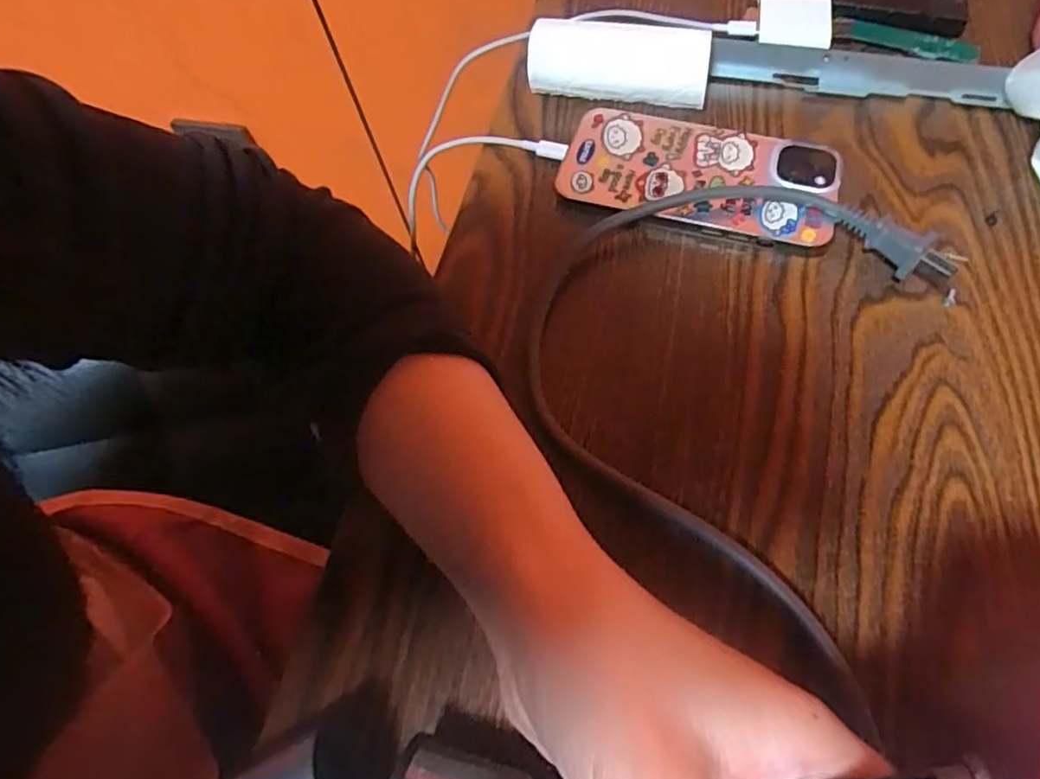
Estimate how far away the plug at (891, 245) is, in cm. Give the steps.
Opposite edges: (825, 208), (957, 270)
True size parallel to the image plane ~ 7.1 cm
Size in the image = sqrt((957 - 825)**2 + (270 - 208)**2) = 146 px
Focal length ~ 650 px
Depth = focal length * true size / size in the image = 650 * 7.1 / 146 = 31.6 cm
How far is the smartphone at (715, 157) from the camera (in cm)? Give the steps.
Opposite edges: (565, 152), (835, 200)
True size parallel to the image plane ~ 14.9 cm
Size in the image = sqrt((835 - 565)**2 + (200 - 152)**2) = 274 px
Depth = focal length * true size / size in the image = 650 * 14.9 / 274 = 35.3 cm
